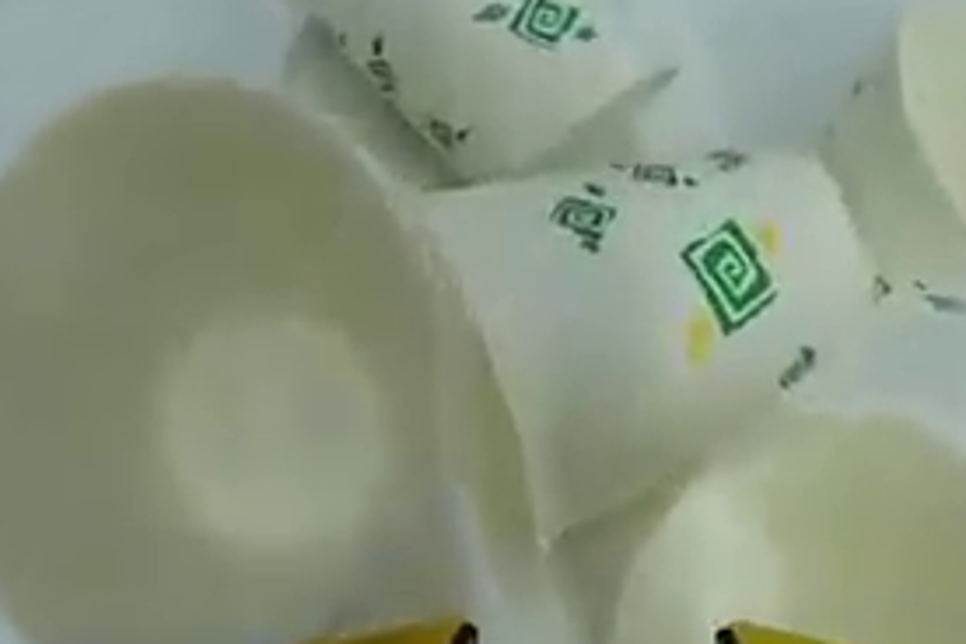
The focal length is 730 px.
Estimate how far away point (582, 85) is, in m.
0.14
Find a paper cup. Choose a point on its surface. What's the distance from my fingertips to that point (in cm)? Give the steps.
Where the fingertips would meet: pixel (652, 564), depth ≈ 12.8 cm
Paper cup: pixel (649, 302), depth ≈ 11.7 cm
Ahead = object depth - fingertip depth = 11.7 - 12.8 = -1.1 cm
Right of the fingertips ≈ -0.2 cm
Down from the fingertips ≈ -4.9 cm
Total distance = sqrt(ahead^2 + right^2 + down^2) = sqrt((-1.1)^2 + (-0.2)^2 + (-4.9)^2) = 5.0 cm
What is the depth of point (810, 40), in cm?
22.3
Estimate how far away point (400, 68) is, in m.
0.14
